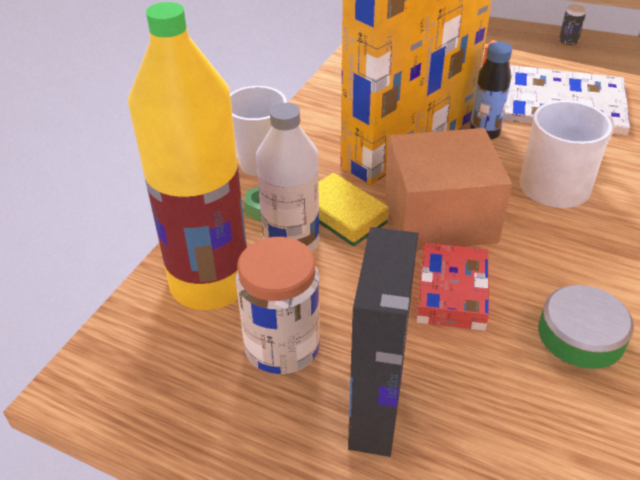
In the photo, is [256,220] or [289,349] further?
[256,220]

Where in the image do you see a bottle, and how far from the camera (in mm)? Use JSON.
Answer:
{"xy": [189, 162], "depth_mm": 623}

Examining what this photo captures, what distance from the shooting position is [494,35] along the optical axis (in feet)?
8.588

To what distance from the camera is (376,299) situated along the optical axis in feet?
1.671

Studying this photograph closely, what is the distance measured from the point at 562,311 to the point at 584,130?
0.280 metres

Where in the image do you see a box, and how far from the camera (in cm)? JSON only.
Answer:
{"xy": [454, 286], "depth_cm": 74.0}

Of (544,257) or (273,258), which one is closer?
(273,258)

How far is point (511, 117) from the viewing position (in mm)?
997

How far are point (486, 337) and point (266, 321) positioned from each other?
234mm

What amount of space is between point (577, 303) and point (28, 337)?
130.9cm

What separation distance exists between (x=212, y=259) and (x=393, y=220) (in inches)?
9.46

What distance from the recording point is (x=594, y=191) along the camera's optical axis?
88.9cm

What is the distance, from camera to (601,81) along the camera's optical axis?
1.050 m

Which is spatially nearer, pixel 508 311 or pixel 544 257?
pixel 508 311

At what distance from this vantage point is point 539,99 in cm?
101.7

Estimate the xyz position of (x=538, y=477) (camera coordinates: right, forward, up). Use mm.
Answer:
(186, 615, -202)

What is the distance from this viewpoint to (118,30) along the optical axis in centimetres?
269.3

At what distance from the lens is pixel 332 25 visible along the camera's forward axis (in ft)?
8.880

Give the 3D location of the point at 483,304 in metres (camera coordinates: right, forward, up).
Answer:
(0.164, 0.722, -0.065)
